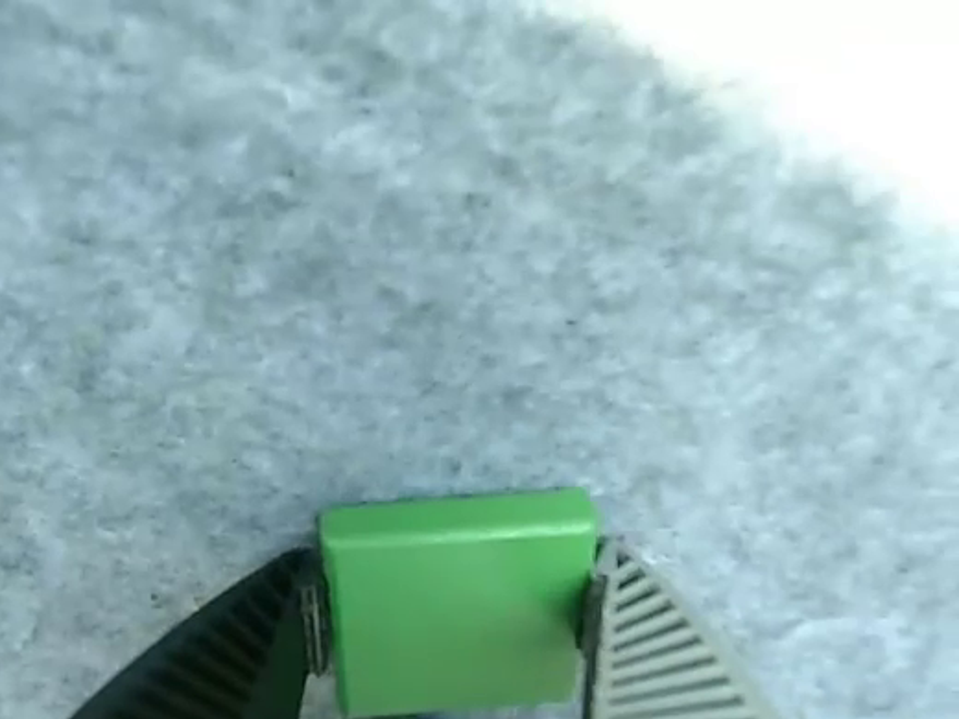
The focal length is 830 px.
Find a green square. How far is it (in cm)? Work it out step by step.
Position in the image: (456, 590)
Edge pixels: (333, 613), (581, 594)
Span in the image = √((581 − 333)² + (613 − 594)²) = 249 px
True span ≈ 3.5 cm
Depth = focal length × true span ÷ span in the image = 830 × 3.5 ÷ 249 = 11.7 cm
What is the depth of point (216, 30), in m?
0.08
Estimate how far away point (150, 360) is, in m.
0.10
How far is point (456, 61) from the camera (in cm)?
8.4
